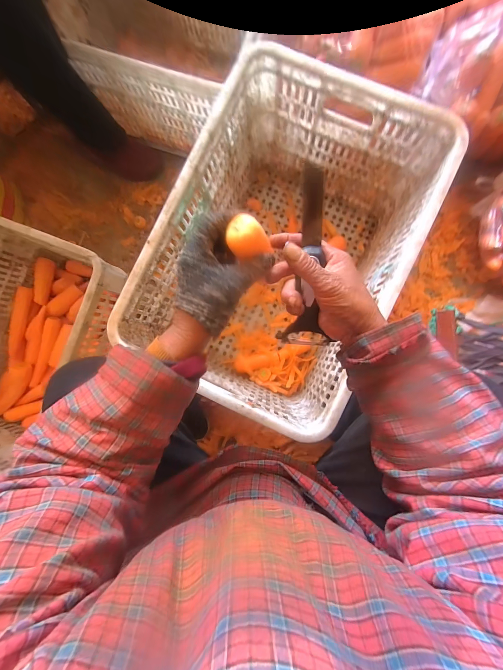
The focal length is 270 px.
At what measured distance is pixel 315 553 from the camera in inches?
8.00

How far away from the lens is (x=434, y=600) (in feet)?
0.570

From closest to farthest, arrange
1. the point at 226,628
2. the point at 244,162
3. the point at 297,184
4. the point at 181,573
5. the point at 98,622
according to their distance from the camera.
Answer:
1. the point at 226,628
2. the point at 98,622
3. the point at 181,573
4. the point at 244,162
5. the point at 297,184

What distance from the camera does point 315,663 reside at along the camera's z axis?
4.52 inches

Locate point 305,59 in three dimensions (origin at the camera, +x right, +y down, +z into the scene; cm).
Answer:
(9.2, -47.1, 46.7)

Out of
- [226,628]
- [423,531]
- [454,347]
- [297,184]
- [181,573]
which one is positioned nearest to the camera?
[226,628]

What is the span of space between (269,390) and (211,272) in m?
0.483

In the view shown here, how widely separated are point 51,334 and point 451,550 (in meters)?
0.862

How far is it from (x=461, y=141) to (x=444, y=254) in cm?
36.7

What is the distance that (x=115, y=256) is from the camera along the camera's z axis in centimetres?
83.3

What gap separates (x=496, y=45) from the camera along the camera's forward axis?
0.557 metres

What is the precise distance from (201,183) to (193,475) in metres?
0.505

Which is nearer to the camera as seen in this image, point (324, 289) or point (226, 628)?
point (226, 628)

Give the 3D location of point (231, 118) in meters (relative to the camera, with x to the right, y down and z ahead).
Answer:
(-0.039, -0.409, 0.516)

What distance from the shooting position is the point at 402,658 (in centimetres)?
14.2

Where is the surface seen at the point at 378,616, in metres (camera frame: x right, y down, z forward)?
(0.074, 0.165, 0.160)

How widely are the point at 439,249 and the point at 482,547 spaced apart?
77.7 centimetres

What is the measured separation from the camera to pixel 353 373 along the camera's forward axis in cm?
29.4

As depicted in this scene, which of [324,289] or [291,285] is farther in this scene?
[291,285]

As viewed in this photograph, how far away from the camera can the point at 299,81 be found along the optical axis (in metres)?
0.502

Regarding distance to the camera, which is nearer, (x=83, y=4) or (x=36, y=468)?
(x=36, y=468)

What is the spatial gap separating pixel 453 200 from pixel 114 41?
105.3cm

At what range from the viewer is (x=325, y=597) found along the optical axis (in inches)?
6.95
